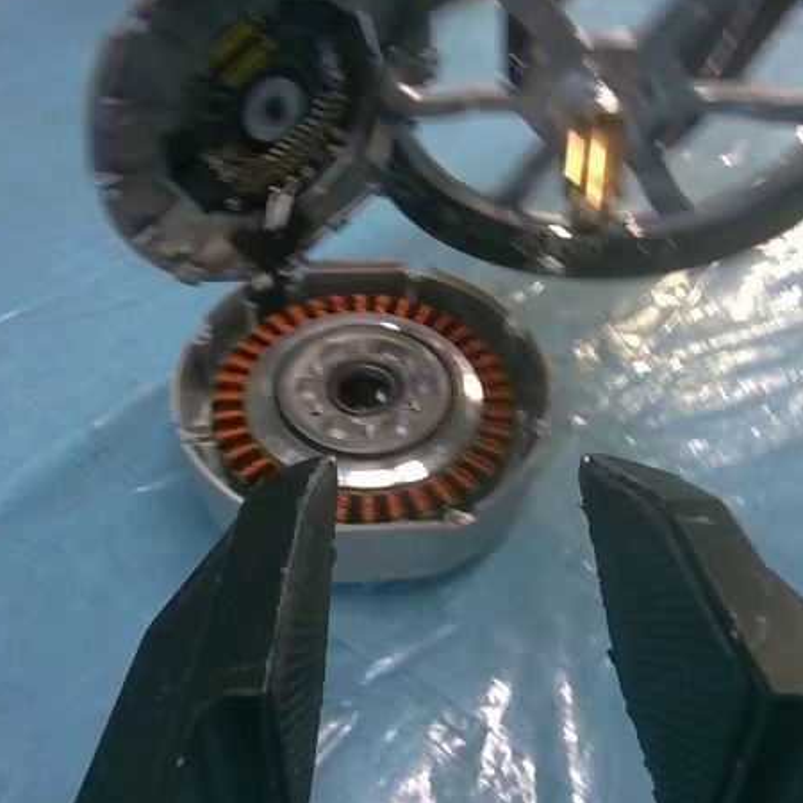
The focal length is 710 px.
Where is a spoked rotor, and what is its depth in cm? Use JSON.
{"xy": [607, 102], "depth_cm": 12.4}
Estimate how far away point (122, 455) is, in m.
0.192
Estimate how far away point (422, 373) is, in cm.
17.3
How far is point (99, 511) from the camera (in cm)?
18.0
